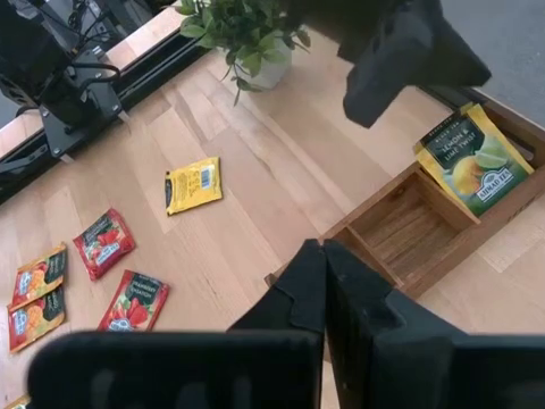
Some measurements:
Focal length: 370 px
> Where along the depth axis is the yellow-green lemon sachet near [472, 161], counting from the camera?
29.1 centimeters.
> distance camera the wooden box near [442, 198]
29.8 centimeters.
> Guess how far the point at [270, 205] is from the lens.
40.5 centimeters.
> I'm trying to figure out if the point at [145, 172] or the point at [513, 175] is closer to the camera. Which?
The point at [513, 175].
